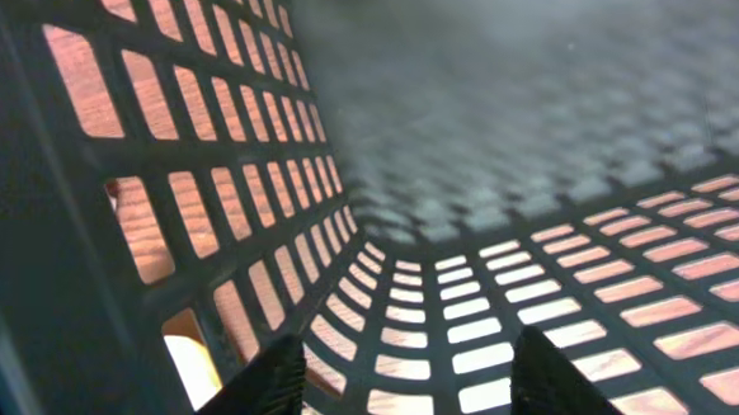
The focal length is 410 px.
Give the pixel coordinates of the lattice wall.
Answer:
(226, 198)

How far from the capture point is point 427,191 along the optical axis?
11.46 inches

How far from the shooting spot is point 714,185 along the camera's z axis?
264 millimetres

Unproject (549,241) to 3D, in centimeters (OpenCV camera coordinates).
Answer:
(11.6, 2.2, 26.3)

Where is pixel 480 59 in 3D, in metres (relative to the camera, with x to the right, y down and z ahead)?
(0.075, -0.100, 0.276)

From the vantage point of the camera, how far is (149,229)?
346mm

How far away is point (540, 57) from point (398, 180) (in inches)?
4.98

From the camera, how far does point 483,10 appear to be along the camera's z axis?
0.27 meters

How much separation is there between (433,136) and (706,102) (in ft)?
0.60

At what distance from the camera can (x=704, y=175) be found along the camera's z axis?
273 mm

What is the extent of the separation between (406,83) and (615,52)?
0.14m

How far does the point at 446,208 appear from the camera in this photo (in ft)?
0.96

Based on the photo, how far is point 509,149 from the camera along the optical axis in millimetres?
283

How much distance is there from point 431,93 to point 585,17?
0.371ft

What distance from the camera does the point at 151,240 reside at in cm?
34.6
